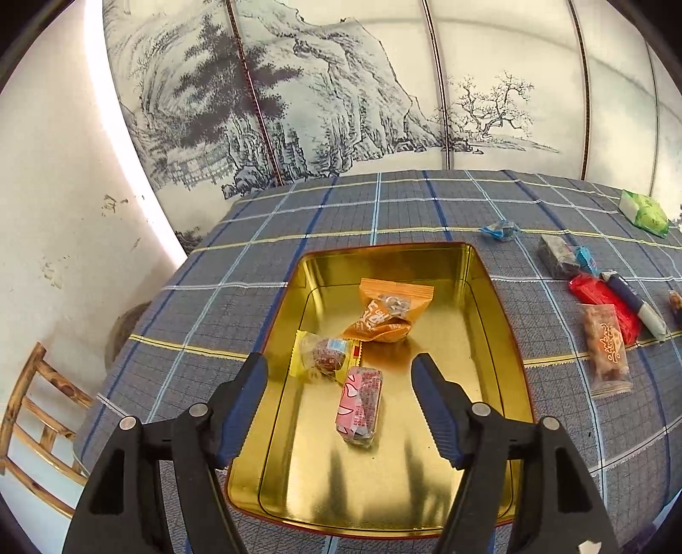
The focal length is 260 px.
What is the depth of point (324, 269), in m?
0.27
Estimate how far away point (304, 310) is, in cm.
26.3
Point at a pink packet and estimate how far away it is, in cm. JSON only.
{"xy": [358, 406], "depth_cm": 15.5}
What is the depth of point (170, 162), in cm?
66.0
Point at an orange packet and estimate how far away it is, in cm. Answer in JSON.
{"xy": [394, 308], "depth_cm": 20.3}
